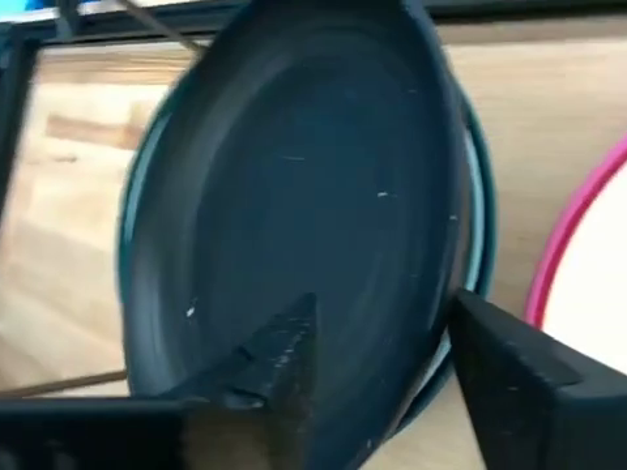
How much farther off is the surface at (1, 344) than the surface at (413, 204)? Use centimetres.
From the camera, the surface at (1, 344) is more distant than the surface at (413, 204) by 30.3 centimeters.
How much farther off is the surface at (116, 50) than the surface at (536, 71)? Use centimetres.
From the camera, the surface at (116, 50) is more distant than the surface at (536, 71) by 22.9 centimeters.
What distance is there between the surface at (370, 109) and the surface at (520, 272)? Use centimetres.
The real-world distance between the surface at (370, 109) and the surface at (520, 272) is approximately 8.8 centimeters.
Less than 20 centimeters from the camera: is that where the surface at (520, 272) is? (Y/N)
Y
